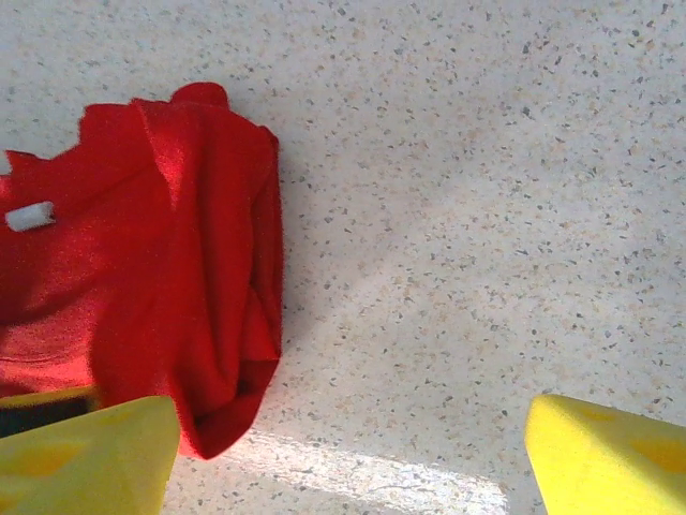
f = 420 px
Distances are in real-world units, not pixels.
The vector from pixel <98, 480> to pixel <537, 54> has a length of 9 inches.
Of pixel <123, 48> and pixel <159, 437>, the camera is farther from pixel <123, 48>.
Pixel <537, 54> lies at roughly 8 inches from the camera.
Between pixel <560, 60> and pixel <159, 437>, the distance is 9 inches.
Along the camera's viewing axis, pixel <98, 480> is 3 inches out.
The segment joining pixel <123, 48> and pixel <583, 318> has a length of 12 inches.
